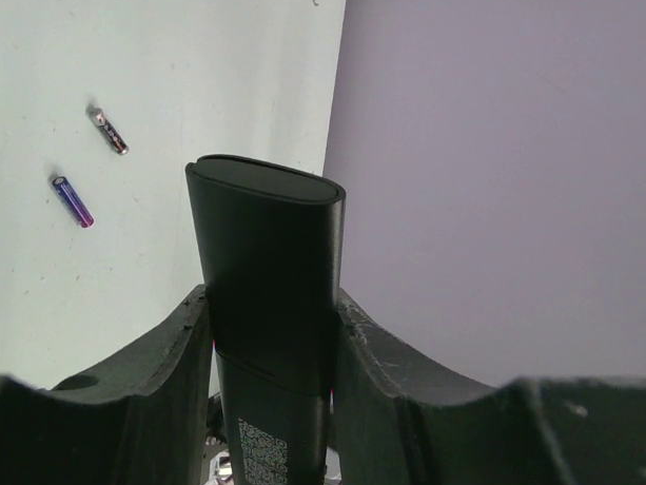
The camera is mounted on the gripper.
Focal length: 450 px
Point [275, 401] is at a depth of 14.0 centimetres.
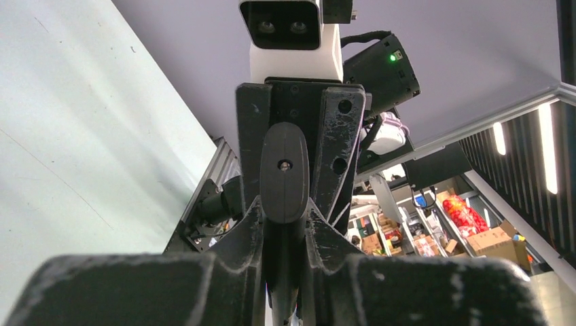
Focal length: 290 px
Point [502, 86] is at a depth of 80.3 centimetres.
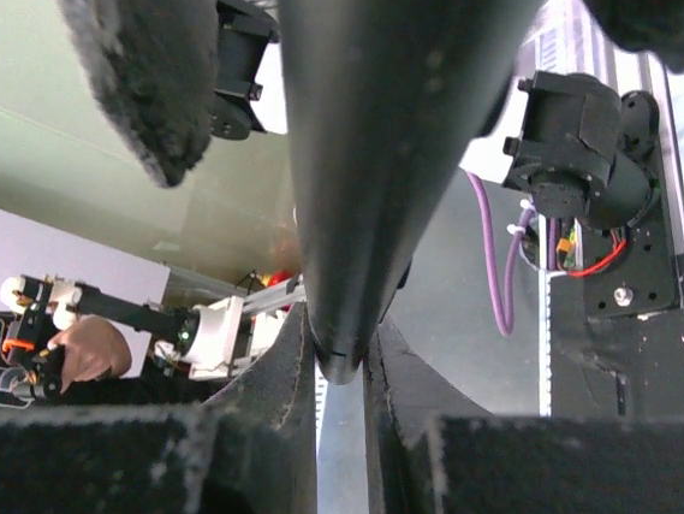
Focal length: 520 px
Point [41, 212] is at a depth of 190.7 centimetres.
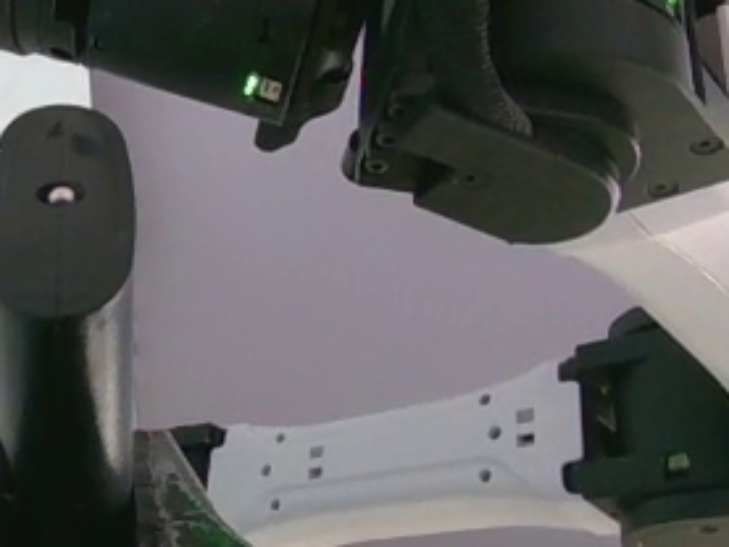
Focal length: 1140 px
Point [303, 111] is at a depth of 25.5 centimetres.
